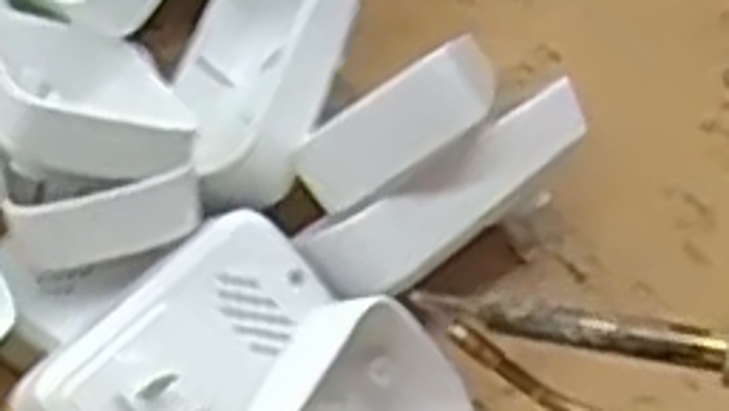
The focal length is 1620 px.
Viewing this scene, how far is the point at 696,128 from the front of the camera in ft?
1.810

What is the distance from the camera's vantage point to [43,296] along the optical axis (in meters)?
0.472

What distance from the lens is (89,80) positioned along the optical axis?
517 mm

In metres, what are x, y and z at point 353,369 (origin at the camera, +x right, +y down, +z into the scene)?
(-0.003, 0.046, 0.457)

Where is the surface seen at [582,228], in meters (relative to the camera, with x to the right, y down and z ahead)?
(0.069, 0.007, 0.524)

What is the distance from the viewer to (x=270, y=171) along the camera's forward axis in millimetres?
495

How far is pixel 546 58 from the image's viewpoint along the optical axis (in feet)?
1.865

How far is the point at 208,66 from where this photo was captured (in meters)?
0.547

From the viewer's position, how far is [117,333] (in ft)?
1.454

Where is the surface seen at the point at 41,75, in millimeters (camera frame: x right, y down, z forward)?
(-105, -42, 518)

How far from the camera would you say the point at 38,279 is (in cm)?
47.1

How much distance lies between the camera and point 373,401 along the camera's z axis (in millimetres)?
460
